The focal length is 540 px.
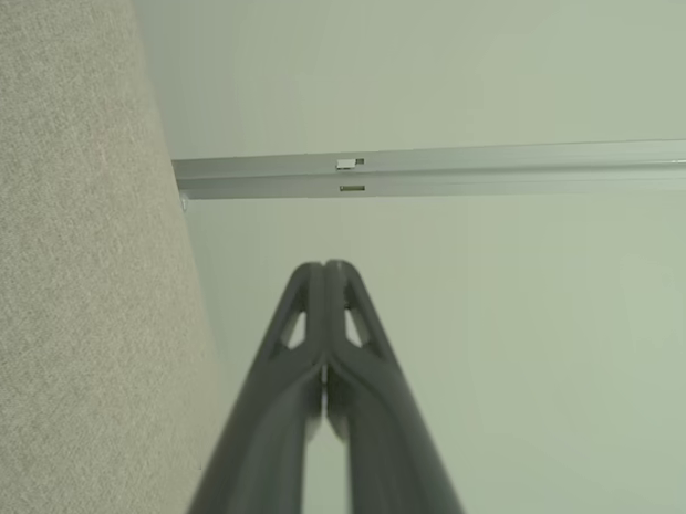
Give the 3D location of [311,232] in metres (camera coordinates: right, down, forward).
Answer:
(-0.042, -0.032, 0.726)

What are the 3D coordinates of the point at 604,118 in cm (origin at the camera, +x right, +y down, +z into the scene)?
(29.1, -15.4, 61.6)

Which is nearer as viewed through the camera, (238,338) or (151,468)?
(151,468)

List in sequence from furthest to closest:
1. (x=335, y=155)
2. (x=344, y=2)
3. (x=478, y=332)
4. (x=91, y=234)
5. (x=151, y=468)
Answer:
(x=478, y=332) → (x=335, y=155) → (x=344, y=2) → (x=151, y=468) → (x=91, y=234)

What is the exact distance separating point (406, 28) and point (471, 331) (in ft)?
1.401

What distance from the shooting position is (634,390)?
83.9 centimetres

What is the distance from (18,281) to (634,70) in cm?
61.6

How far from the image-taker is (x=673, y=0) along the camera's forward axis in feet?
1.789

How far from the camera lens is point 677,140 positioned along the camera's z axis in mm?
627

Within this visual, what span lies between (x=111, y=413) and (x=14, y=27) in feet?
0.622

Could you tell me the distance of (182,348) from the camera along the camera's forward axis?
1.235 ft

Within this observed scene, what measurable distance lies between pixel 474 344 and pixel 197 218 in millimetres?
435

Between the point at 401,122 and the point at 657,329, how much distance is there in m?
0.475

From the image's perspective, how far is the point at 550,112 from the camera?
616 millimetres

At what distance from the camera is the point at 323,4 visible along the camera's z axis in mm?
564

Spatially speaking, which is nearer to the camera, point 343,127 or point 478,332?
point 343,127

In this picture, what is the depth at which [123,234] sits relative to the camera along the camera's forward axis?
294 millimetres

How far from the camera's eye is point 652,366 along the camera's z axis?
2.664ft

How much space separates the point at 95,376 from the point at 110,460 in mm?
48

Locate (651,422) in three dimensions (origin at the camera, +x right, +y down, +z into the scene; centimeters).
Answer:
(48.2, 26.0, 87.2)

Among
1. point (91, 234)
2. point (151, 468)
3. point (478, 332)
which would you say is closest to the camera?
point (91, 234)

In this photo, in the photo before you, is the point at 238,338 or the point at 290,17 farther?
the point at 238,338

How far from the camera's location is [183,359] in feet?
1.233
